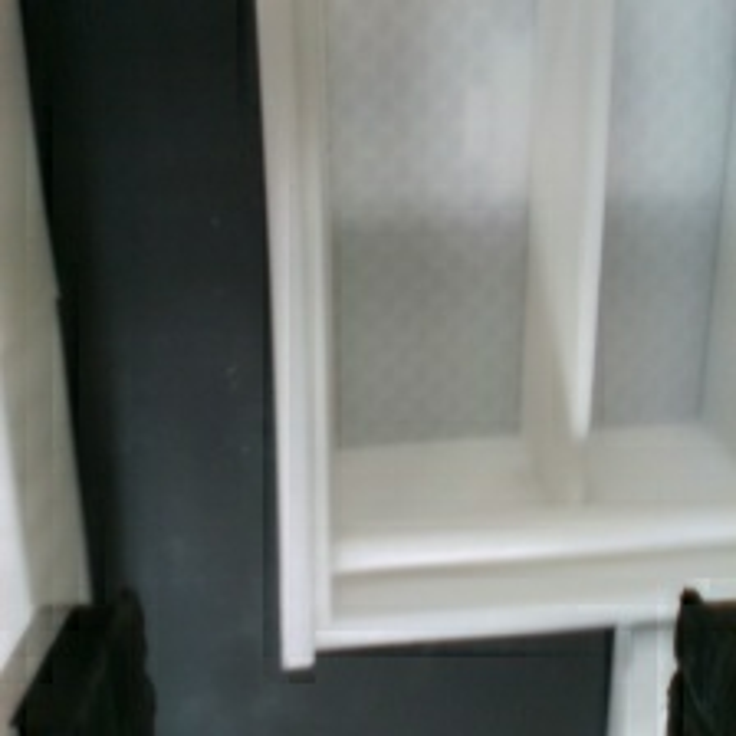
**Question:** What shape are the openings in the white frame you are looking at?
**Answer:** They look roughly rectangular.

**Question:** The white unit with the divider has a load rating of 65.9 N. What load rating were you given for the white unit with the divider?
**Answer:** Its load rating is 65.9 N.

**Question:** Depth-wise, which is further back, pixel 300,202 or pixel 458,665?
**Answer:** Pixel 458,665

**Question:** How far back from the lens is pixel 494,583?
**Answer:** Approx. 12.2 centimeters

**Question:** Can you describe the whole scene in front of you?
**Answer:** I see a white unit with open compartments split by an upright divider, and the back panel behind them is grey with a faint pattern. A dark surface lies to its left and below it, with something pale along the left edge. Black gripper parts show at both bottom corners, and the picture is rather blurry.

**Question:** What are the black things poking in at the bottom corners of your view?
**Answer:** They look like the jaws of the gripper that carries your camera.

